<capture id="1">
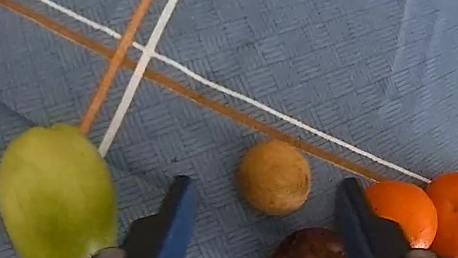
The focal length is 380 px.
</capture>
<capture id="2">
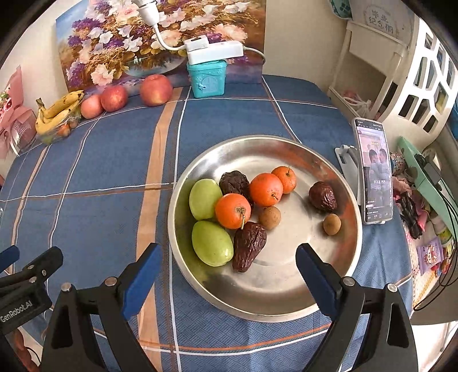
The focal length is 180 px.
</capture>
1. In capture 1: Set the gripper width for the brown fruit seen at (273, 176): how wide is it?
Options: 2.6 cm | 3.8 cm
2.6 cm
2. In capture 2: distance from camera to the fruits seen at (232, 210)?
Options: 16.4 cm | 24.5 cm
16.4 cm
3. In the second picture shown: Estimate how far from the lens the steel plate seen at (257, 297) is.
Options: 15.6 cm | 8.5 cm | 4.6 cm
15.6 cm
